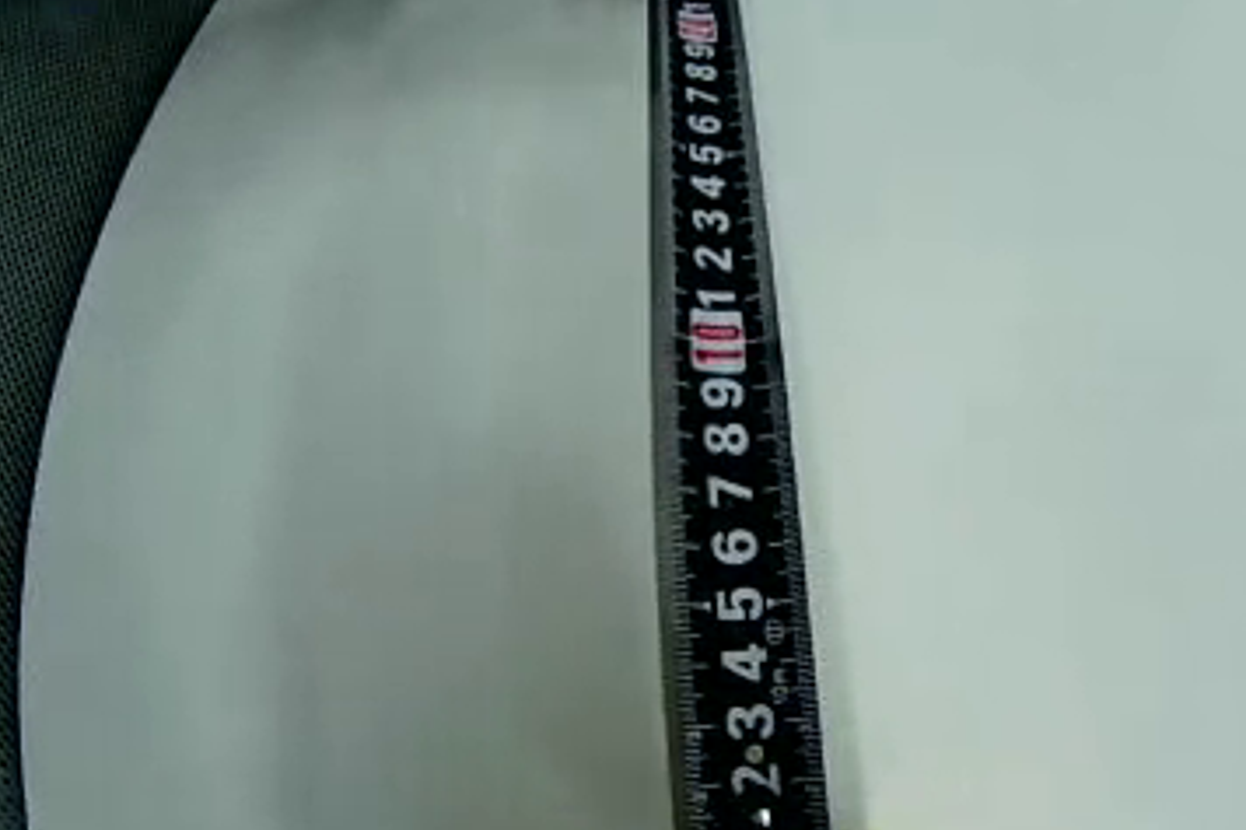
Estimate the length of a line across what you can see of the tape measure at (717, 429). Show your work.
Actual size: about 2.3 cm
Edges: (659, 434), (788, 424)
Size in the image = sqrt((788 - 659)^2 + (434 - 424)^2) = 129 px
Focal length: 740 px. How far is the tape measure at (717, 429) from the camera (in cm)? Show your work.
Distance = focal length * actual size / size in the image = 740 * 2.3 / 129 = 13.2 cm
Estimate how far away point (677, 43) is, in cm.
16.1
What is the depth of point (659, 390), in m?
0.141
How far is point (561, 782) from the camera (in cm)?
13.0
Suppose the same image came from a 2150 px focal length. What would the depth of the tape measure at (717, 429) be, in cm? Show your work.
Distance = focal length * actual size / size in the image = 2150 * 2.3 / 129 = 38.3 cm
